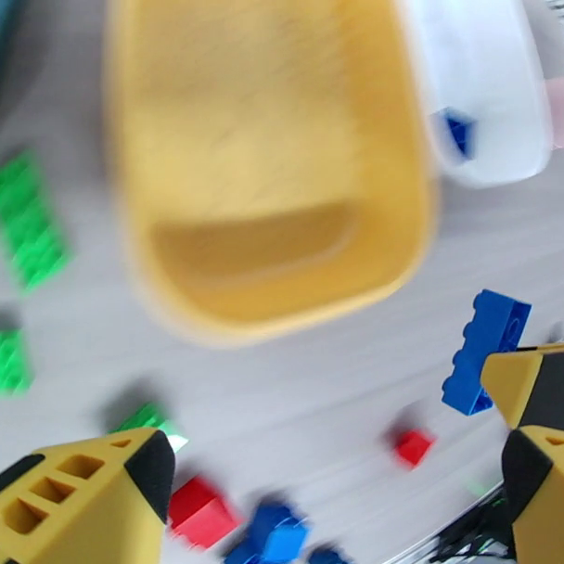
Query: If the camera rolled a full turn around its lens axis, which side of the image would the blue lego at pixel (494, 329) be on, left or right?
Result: Right
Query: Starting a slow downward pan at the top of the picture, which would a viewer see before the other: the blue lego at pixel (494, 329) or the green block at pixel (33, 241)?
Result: The green block
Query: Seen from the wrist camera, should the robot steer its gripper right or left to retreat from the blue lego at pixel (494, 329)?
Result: Left
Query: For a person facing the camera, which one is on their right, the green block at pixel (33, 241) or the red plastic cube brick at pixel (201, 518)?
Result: The green block
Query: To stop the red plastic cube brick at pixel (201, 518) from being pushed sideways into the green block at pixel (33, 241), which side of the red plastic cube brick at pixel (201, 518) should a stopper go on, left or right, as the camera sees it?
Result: Left
